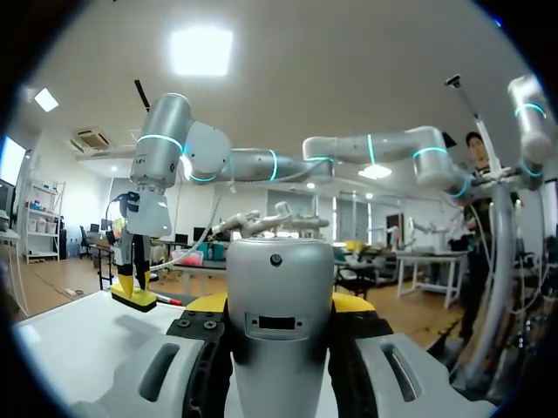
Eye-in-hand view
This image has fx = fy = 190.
From the lens, the spot at pixel x=283, y=86 is about six feet away.
Between the spot at pixel x=145, y=264 and the probe near x=279, y=323, the one lying at greater depth is the spot at pixel x=145, y=264.
When the spot at pixel x=238, y=121 and the spot at pixel x=347, y=150 are compared by distance to the camera, the closer is the spot at pixel x=347, y=150.
